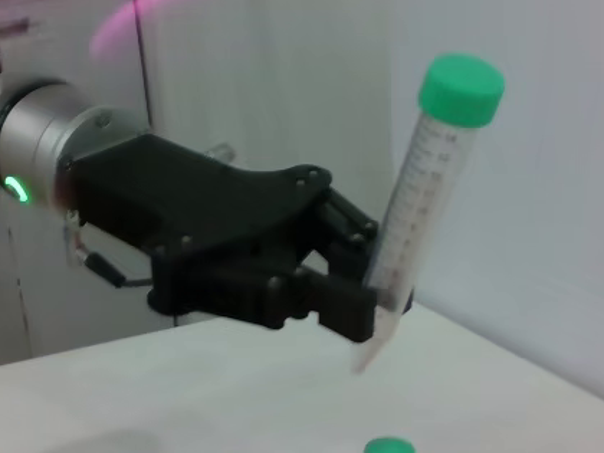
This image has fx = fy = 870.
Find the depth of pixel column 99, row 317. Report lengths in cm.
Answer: 239 cm
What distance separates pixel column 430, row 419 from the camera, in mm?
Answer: 658 mm
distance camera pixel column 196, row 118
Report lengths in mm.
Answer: 1973 mm
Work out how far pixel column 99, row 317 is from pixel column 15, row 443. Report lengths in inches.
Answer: 70 in
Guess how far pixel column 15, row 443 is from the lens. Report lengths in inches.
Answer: 25 in
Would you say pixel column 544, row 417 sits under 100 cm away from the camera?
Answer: Yes
